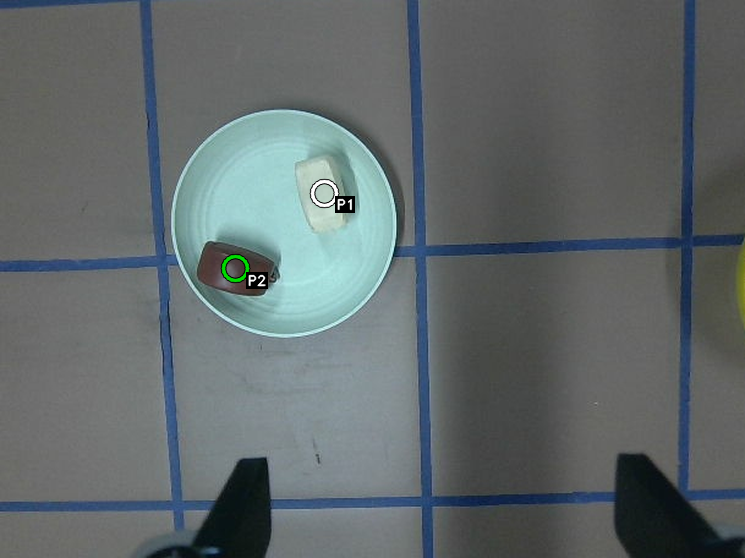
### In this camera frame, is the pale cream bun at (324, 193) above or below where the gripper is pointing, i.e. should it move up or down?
up

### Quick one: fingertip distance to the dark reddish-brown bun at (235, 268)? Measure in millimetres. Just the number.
359

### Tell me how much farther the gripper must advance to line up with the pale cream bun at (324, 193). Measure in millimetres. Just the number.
322

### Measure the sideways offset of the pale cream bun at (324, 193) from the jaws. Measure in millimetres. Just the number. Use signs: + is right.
-71

